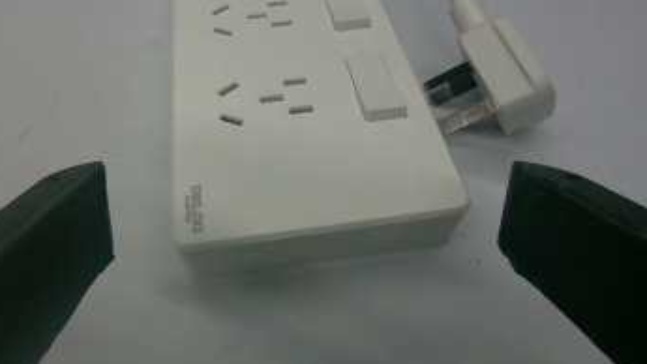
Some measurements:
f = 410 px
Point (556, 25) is 0 inches above the table.
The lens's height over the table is 5 inches.
